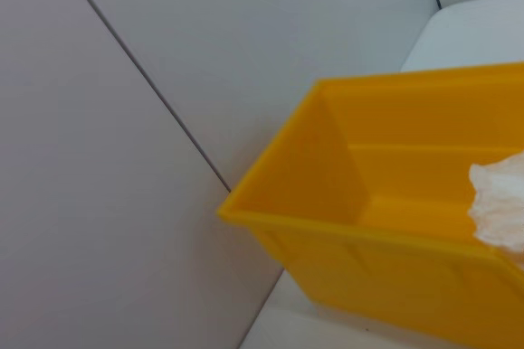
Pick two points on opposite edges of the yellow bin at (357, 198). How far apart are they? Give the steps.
Actual size ≈ 16.7 cm
Opposite edges: (399, 74), (399, 325)
Size in the image = 325 - 74 = 251 px
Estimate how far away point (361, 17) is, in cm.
55.2
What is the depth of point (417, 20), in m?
0.642
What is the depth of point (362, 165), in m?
0.445
